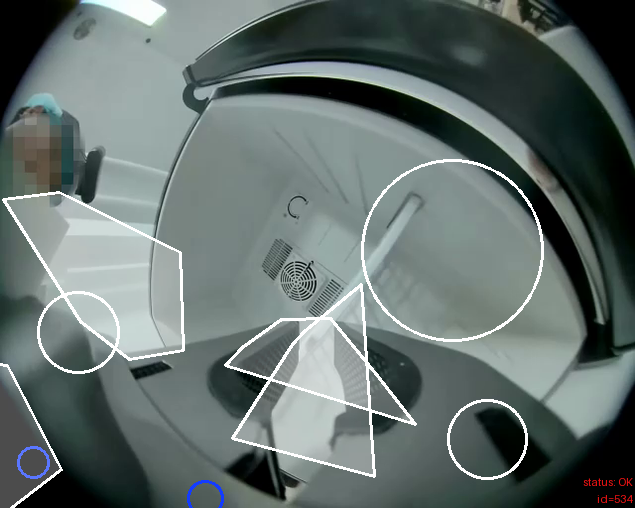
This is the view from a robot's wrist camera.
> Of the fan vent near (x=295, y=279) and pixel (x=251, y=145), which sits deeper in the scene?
the fan vent near (x=295, y=279)
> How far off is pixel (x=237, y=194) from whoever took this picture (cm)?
22.5 centimeters
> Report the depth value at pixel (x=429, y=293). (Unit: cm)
21.0 centimeters
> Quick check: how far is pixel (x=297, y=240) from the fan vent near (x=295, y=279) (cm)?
7.9 centimeters
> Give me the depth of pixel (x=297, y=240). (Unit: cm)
30.0 centimeters
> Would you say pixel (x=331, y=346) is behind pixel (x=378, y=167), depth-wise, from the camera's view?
yes
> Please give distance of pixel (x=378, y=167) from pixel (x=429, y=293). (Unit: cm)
22.6 centimeters
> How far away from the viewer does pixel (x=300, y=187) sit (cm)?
29.1 centimeters
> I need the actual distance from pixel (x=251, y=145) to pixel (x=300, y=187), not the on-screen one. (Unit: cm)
12.6 centimeters
